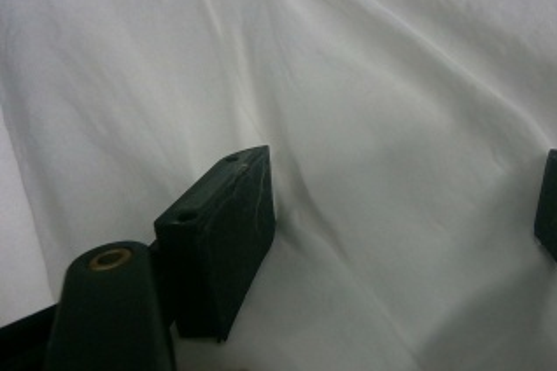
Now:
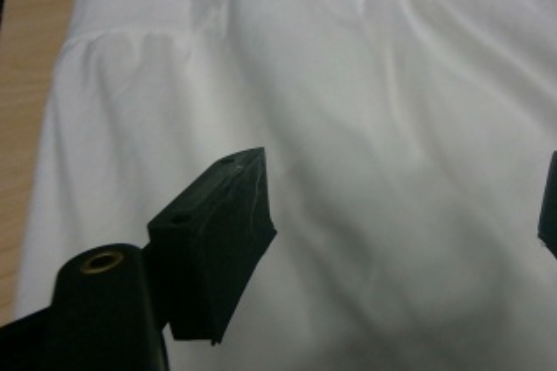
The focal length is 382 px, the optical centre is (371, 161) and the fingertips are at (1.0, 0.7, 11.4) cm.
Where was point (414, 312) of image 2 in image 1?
out of view
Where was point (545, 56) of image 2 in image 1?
[453, 20]
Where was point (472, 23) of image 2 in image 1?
out of view
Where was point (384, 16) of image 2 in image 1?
out of view
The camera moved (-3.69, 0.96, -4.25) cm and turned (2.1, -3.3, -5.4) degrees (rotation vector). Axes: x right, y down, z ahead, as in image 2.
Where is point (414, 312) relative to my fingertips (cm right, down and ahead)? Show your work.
Match in image 1: out of view, so can't triangulate
Estimated depth ≈ 12.4 cm
Right of the camera = (x - centre x) · depth / focal length = (414 - 371) · 12.4 / 382 = 1.4 cm
Down from the camera = (y - centre y) · depth / focal length = (312 - 161) · 12.4 / 382 = 4.9 cm
From the fingertips = (right, down, depth) - fingertips = (1.4, 4.9, 12.4) - (1.0, 0.7, 11.4) = (0.4, 4.2, 1.0) cm
Between the fingers? no
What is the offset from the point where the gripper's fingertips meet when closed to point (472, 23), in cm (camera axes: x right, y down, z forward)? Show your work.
Match in image 1: out of view, so can't triangulate
Estimated depth ≈ 19.6 cm
Right of the camera = (x - centre x) · depth / focal length = (472 - 371) · 19.6 / 382 = 5.2 cm
Down from the camera = (y - centre y) · depth / focal length = (23 - 161) · 19.6 / 382 = -7.1 cm
From the fingertips = (right, down, depth) - fingertips = (5.2, -7.1, 19.6) - (1.0, 0.7, 11.4) = (4.2, -7.8, 8.2) cm
Between the fingers? no
